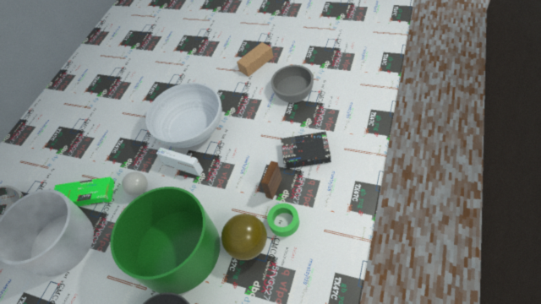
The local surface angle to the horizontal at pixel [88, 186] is 0 degrees.
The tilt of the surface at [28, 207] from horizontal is 88 degrees.
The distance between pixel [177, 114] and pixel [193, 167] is 15 cm.
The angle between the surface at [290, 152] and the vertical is 90 degrees.
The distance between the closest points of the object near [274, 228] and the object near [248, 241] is 1 cm.
